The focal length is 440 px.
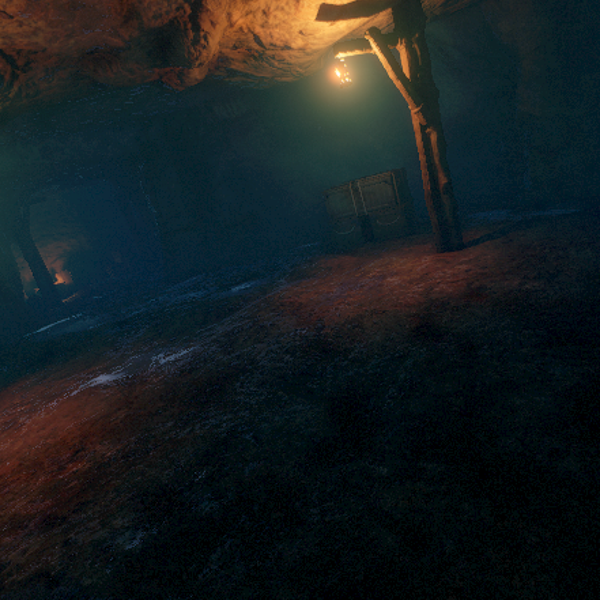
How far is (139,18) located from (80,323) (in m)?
8.21

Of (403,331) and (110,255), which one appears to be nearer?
(403,331)

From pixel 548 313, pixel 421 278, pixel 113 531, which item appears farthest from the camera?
pixel 421 278

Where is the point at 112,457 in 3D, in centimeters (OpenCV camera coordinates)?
(-197, 167, 470)

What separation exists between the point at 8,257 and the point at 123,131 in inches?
249

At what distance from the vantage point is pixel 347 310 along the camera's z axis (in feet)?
22.6

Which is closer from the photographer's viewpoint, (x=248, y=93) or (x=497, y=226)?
(x=497, y=226)

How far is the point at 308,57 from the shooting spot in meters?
9.19

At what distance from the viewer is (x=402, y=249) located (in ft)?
33.9

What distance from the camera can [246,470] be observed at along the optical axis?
12.1ft

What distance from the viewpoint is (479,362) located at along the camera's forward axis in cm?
418

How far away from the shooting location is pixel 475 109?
41.2 ft

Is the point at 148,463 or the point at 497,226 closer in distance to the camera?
the point at 148,463

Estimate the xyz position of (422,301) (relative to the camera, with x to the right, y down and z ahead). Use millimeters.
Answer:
(1879, 26, 6524)

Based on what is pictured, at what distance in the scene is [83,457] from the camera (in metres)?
4.90

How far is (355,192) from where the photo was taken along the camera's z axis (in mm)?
11926

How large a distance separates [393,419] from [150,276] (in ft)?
57.9

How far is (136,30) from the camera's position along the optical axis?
720 cm

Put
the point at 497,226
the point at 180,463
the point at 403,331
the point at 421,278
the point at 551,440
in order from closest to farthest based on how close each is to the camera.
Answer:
the point at 551,440, the point at 180,463, the point at 403,331, the point at 421,278, the point at 497,226

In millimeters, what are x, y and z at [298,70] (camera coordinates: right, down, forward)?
(0, -5182, 9906)

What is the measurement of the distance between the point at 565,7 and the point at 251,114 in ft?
29.2

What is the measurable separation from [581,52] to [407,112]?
5307 millimetres

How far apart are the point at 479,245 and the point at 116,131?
11.3 metres
